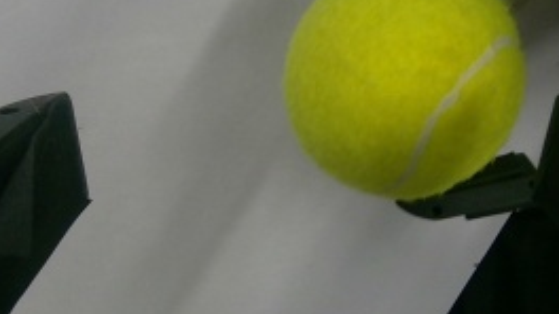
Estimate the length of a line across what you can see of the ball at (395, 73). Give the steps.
True size ≈ 5.8 cm
Opposite edges: (298, 30), (510, 125)
Apparent size = sqrt((510 - 298)^2 + (125 - 30)^2) = 232 px
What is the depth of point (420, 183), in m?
0.12
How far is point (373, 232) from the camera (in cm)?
20.9
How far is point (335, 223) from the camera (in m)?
0.21
